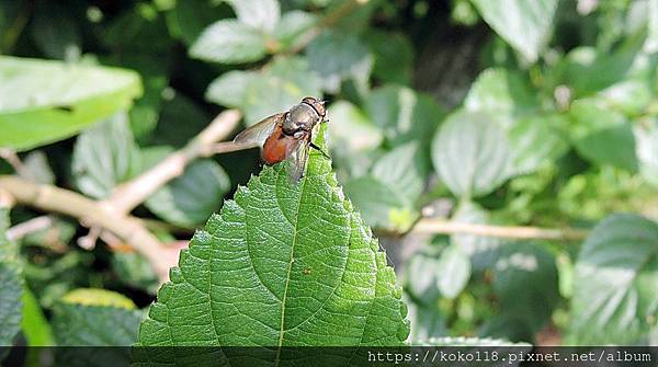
- Check: the fly at (x=287, y=135) nearer than 7.7 centimetres to camera? Answer yes or no.
- No
- Say the depth of the surface at (x=182, y=285). I need it in centimetres.
- 11.0 centimetres
- What's the camera depth reading for the brown twig at (x=499, y=231) (centimetres)?
- 21.2 centimetres
- Estimate the distance that separates the fly at (x=287, y=135) and the brown twig at (x=499, y=231). I need it in centimetres.
- 9.1 centimetres
- The surface at (x=58, y=268) closer than 35 centimetres to the lens? Answer yes or no.
- Yes
- How far from the camera would you say the surface at (x=468, y=124) is (centimetres)?
- 21.7 centimetres
- Tell me the distance between the camera and the surface at (x=143, y=158). I need it in centimetres.
- 22.1 centimetres
